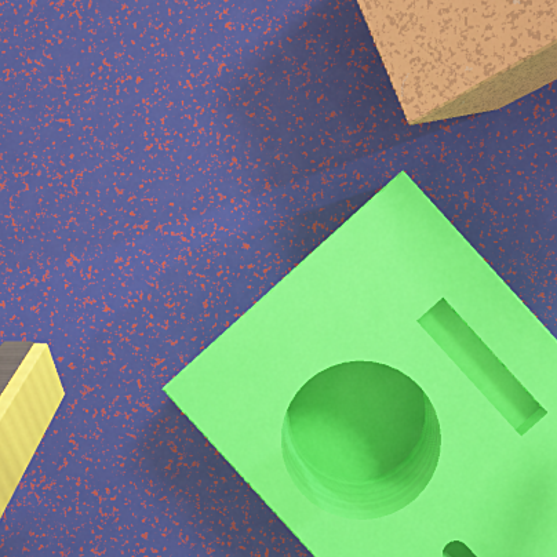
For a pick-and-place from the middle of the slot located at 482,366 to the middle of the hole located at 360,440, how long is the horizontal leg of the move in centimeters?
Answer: 3.1
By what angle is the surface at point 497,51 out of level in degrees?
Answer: 41
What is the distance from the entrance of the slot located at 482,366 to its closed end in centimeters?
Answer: 0.4
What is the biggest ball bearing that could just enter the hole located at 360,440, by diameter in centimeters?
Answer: 3.5
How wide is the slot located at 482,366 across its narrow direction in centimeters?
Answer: 0.8
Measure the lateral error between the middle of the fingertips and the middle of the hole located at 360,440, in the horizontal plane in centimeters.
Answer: 2.2
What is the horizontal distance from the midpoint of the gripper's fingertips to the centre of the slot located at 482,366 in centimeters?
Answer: 2.7
